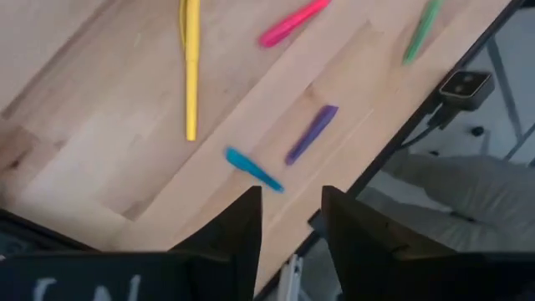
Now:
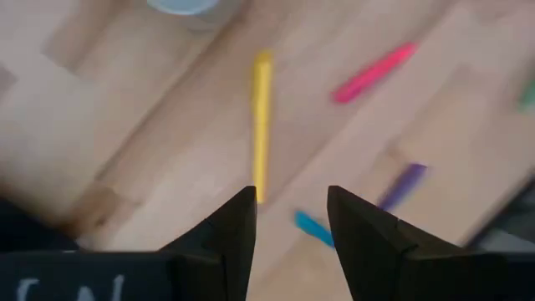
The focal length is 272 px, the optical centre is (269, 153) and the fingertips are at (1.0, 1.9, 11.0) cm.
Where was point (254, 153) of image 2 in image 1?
[185, 91]
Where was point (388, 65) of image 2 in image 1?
[307, 15]
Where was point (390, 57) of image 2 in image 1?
[309, 7]
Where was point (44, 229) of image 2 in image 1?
out of view
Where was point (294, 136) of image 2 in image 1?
[224, 77]
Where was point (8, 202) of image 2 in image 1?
out of view
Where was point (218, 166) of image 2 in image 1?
[148, 104]
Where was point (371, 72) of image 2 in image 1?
[292, 20]
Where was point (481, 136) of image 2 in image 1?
[377, 85]
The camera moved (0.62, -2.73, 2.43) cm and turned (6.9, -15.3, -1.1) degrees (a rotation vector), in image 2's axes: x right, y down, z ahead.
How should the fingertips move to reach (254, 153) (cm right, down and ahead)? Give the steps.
In image 1: (185, 91)
Lens distortion: small
Corrected for the turn = (185, 91) rotated by (-6.9, 15.3, 1.1) degrees = (262, 126)
Parallax in y = 126 - 153 = -27 px
Pixels from centre = 126 - 153 = -27 px
Depth = (focal length * move down - pixels from centre * move ahead) / parallax = (272 * (-2.73) - (-27) * 2.43) / (-27) = (-742.56 - (-65.61)) / (-27) = -676.95 / (-27) = 25.1 cm
Right of the camera = (x - centre x) * depth / focal length = (254 - 269) * 25.1 / 272 = -1.4 cm
Down from the camera = (y - centre y) * depth / focal length = (153 - 153) * 25.1 / 272 = 0.0 cm
Offset = (right, down, depth) - fingertips = (-1.4, 0.0, 25.1) - (1.0, 1.9, 11.0) = (-2.4, -1.9, 14.1) cm
If I closed now, would that point be between the fingertips? no
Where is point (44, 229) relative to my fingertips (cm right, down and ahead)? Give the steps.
In image 1: out of view, so can't triangulate
Estimated depth ≈ 22.7 cm
Right of the camera ≈ -19.1 cm
Down from the camera ≈ 6.5 cm
Offset = (right, down, depth) - fingertips = (-19.1, 6.5, 22.7) - (1.0, 1.9, 11.0) = (-20.1, 4.6, 11.7) cm
If I closed now, would that point be between the fingertips? no
